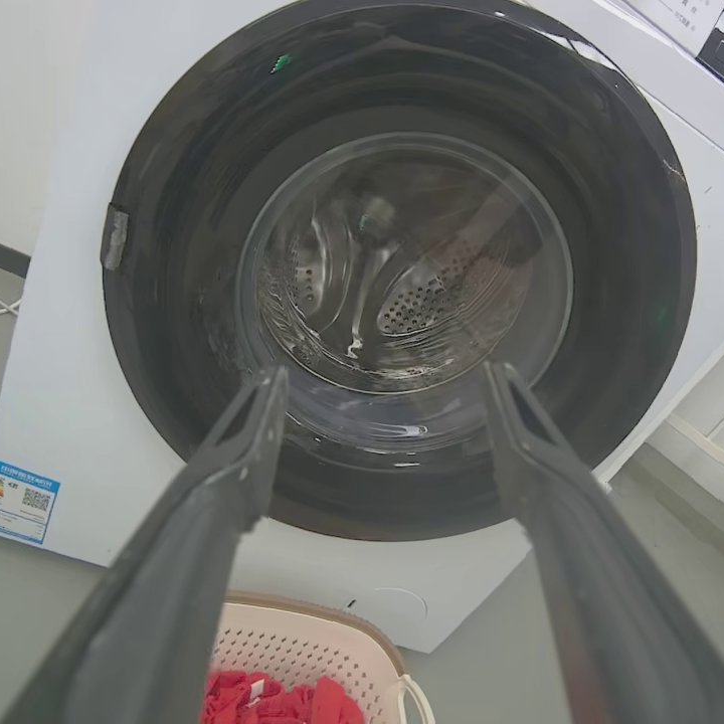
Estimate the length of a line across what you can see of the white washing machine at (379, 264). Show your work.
Real span ≈ 61.8 cm
Edges: (51, 176), (717, 355)
Apparent span = √((717 - 51)² + (355 - 176)²) = 690 px
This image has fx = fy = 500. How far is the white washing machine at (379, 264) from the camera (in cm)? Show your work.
Depth = focal length · real span / apparent span = 500 · 61.8 / 690 = 44.8 cm
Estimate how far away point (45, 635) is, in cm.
52.5
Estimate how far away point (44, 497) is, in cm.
52.8
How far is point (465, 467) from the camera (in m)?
0.51
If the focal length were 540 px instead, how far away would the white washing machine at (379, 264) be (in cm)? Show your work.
Depth = focal length · real span / apparent span = 540 · 61.8 / 690 = 48.4 cm
